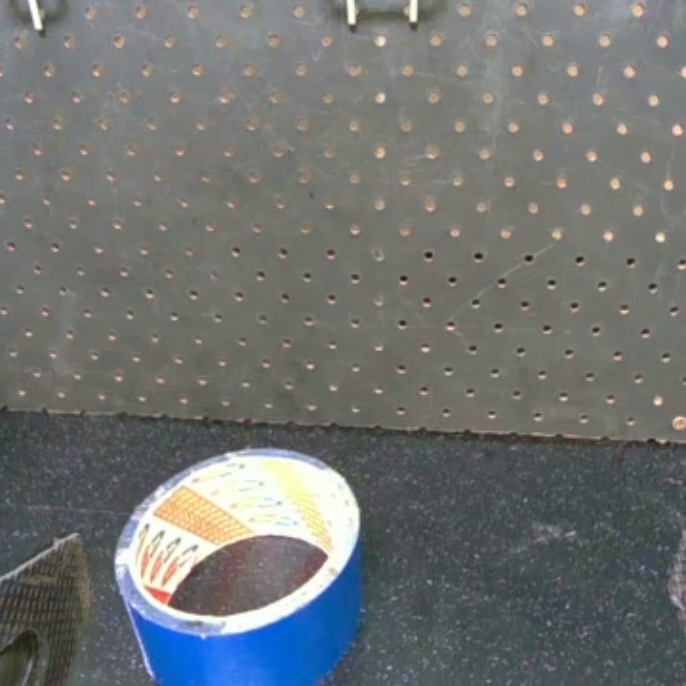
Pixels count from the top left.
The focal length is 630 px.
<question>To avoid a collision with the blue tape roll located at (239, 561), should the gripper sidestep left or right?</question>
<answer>right</answer>
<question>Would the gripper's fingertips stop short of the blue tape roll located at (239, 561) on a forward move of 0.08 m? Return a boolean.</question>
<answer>true</answer>
